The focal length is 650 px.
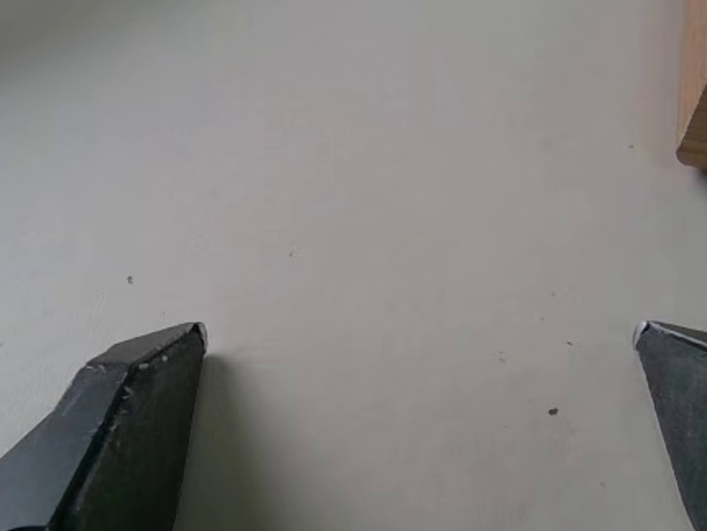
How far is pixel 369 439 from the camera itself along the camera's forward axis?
0.319ft

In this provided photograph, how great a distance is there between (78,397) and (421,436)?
5.0 cm

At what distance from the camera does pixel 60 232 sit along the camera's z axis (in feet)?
0.396

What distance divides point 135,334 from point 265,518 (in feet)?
0.126

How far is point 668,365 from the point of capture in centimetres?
9.2

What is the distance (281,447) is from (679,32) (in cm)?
13.7

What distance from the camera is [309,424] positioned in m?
0.098

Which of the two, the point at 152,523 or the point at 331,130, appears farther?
the point at 331,130

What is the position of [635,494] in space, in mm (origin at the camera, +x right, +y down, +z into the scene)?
(41, 33, 91)

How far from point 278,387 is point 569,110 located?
88 mm

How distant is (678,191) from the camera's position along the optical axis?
5.01 inches

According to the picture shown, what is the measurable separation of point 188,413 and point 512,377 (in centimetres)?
5.1

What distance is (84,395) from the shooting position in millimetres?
73

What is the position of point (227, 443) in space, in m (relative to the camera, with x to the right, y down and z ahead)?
(-0.019, 0.027, 0.096)

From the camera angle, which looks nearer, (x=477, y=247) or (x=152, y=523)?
(x=152, y=523)

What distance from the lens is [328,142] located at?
13.7 centimetres

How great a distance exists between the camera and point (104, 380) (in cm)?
7.5

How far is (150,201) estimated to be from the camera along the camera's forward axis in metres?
0.126

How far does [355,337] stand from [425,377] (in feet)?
0.043

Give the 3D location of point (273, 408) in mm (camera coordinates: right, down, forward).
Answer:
(-12, 22, 100)

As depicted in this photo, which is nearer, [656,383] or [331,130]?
[656,383]
